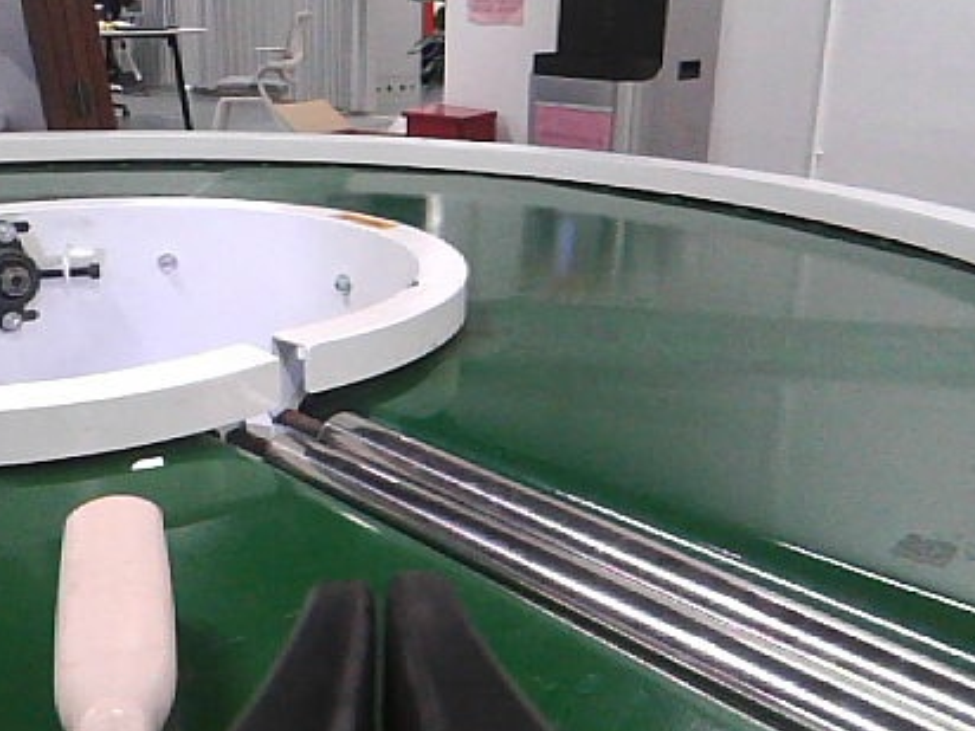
The lateral shift required before the jaws line up with the broom at (114, 635) is 80 millimetres left.
In the gripper's forward direction, the gap from the tips to the broom at (114, 635) measures 215 millimetres.
